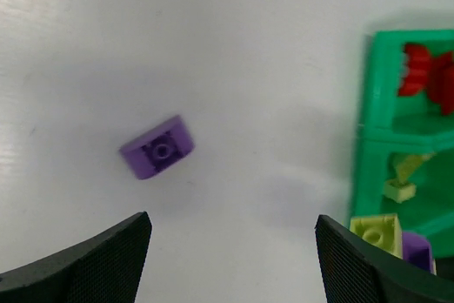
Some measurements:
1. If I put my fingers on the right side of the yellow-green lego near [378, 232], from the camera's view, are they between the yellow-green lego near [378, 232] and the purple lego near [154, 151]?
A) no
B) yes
A
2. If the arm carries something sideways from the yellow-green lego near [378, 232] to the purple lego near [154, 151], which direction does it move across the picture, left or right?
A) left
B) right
A
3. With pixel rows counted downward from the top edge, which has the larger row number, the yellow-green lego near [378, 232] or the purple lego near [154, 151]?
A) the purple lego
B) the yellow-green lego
B
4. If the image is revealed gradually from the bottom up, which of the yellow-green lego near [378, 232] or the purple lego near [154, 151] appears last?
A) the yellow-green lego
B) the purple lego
B
